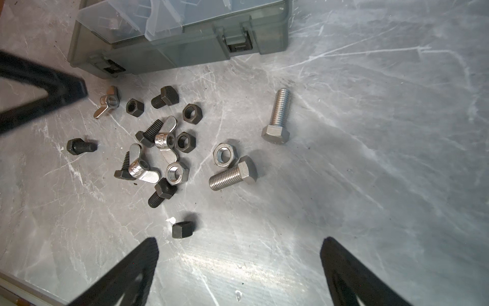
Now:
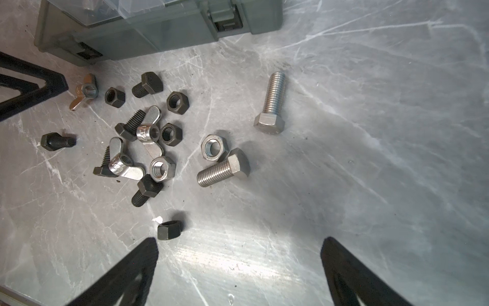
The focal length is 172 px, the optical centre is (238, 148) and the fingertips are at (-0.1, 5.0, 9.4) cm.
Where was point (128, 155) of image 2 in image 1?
[145, 160]
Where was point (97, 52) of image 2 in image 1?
[121, 68]
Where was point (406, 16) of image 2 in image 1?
[398, 41]
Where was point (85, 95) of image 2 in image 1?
[108, 105]
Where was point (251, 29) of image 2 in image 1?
[260, 50]
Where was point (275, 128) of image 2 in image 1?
[281, 139]
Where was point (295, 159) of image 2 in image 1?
[299, 167]
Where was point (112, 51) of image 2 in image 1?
[134, 66]
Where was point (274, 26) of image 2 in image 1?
[280, 47]
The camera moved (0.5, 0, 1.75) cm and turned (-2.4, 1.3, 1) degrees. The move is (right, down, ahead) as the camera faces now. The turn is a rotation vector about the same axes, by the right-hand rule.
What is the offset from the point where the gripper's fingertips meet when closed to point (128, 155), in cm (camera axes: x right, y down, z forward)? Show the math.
Match in image 1: (145, 160)
Lens distortion: small
Without the rotation = (145, 160) rotated by (2.4, -1.3, -1) degrees = (140, 155)
Disparity in x = 140 - 128 = 12 px
Pixels from centre = 140 - 238 = -98 px
Depth = (focal length * move right - pixels from centre * move ahead) / disparity = (172 * 0.5 - (-98) * 1.75) / 12 = (86 - (-171.5)) / 12 = 257.5 / 12 = 21.5 cm
Right of the camera ~ -13.9 cm
Down from the camera ~ 0.9 cm
Offset = (right, down, depth) - fingertips = (-13.9, 0.9, 21.5) - (-0.1, 5.0, 9.4) = (-13.8, -4.1, 12.1) cm
Would the fingertips close on that exact spot? no
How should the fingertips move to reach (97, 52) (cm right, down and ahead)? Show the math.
Match in image 1: (121, 68)
Lens distortion: small
Without the rotation = (121, 68) rotated by (2.4, -1.3, -1) degrees = (111, 60)
Disparity in x = 111 - 97 = 14 px
Pixels from centre = 111 - 238 = -127 px
Depth = (focal length * move right - pixels from centre * move ahead) / disparity = (172 * 0.5 - (-127) * 1.75) / 14 = (86 - (-222.25)) / 14 = 308.25 / 14 = 22.0 cm
Right of the camera ~ -18.2 cm
Down from the camera ~ -11.5 cm
Offset = (right, down, depth) - fingertips = (-18.2, -11.5, 22.0) - (-0.1, 5.0, 9.4) = (-18.1, -16.5, 12.6) cm
Would the fingertips close on that exact spot? no
